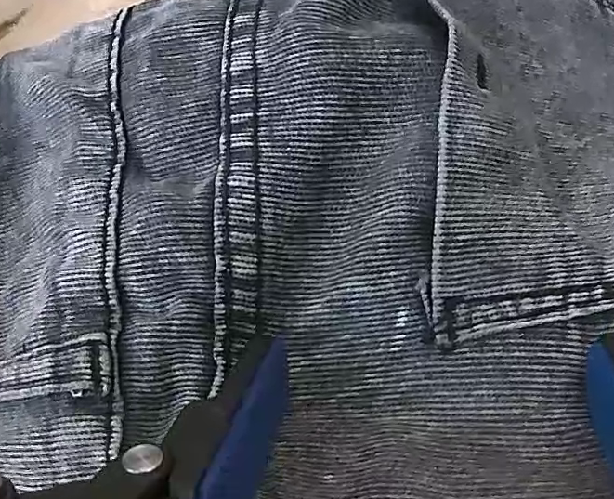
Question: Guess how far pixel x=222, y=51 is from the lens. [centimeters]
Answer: About 13.5 centimeters

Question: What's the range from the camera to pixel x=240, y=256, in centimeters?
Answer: About 12.1 centimeters

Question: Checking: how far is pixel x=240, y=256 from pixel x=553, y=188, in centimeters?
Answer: About 7.1 centimeters

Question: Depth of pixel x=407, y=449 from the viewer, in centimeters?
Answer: About 10.3 centimeters

